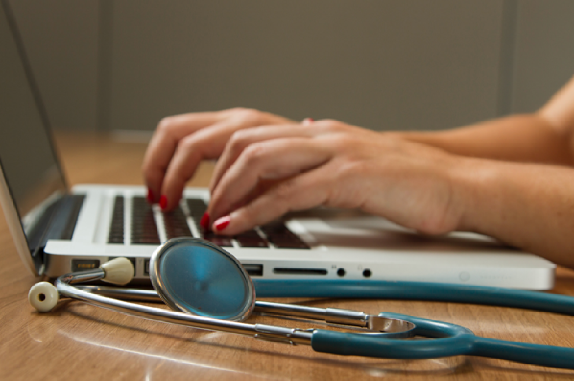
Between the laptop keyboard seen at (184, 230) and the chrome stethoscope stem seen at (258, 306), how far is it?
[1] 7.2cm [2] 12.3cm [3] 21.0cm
2
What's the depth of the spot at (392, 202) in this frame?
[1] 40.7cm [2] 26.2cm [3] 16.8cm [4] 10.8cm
1
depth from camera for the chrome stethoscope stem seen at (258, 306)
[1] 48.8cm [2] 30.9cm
2
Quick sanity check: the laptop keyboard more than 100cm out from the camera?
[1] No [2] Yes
1
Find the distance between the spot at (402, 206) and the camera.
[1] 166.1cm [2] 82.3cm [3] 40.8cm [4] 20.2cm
3
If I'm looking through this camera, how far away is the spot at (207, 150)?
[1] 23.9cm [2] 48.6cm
2
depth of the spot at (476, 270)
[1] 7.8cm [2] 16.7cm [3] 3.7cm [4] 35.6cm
4
